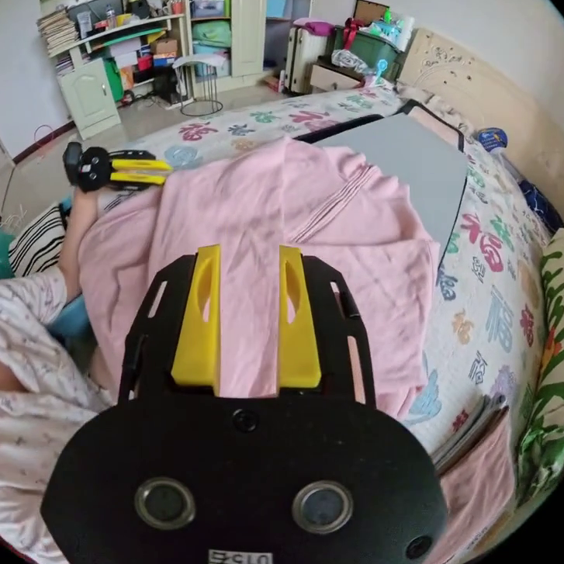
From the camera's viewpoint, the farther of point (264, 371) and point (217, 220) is point (217, 220).
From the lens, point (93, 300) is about 32 centimeters away.
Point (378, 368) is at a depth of 34 centimeters.
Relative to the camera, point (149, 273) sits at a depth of 34 centimeters.
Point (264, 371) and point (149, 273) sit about 25 centimeters from each other.
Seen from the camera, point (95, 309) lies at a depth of 32 centimeters.
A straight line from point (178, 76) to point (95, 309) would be 243 centimeters long.
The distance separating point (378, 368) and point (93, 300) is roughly 53 centimeters.
